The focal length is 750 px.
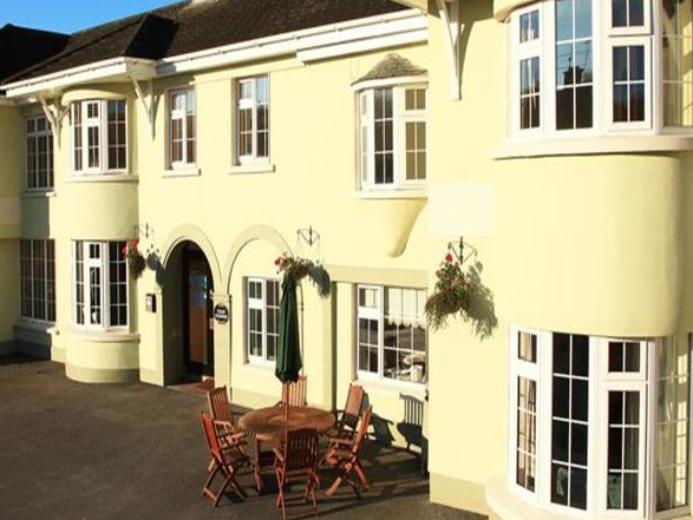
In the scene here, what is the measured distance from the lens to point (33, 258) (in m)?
20.4

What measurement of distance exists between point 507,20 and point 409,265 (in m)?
4.77

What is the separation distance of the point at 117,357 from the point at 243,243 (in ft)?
15.2

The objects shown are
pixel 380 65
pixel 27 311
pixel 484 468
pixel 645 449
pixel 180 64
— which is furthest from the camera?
pixel 27 311

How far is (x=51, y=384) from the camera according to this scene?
57.5 ft

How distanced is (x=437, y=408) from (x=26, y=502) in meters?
6.04

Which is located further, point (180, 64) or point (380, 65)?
point (180, 64)

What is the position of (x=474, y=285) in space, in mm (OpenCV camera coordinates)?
(1660, 335, 9847)

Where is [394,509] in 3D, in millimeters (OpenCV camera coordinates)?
(660, 3406, 10445)

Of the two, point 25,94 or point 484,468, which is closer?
point 484,468

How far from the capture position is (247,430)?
11501 millimetres

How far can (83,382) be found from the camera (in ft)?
57.8

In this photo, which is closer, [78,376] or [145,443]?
[145,443]

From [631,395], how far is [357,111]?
691 cm

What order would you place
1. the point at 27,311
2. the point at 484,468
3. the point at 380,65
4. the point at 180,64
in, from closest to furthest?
1. the point at 484,468
2. the point at 380,65
3. the point at 180,64
4. the point at 27,311

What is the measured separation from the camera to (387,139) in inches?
493

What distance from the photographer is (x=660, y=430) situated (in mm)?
8376

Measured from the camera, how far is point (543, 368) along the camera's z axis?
28.5 ft

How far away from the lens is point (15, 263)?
2067 centimetres

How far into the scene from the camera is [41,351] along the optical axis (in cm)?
2019

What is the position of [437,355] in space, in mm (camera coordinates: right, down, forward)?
(1229, 1289, 10264)

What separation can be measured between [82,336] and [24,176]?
5.63 meters

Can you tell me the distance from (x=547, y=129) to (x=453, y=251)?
2.24 meters
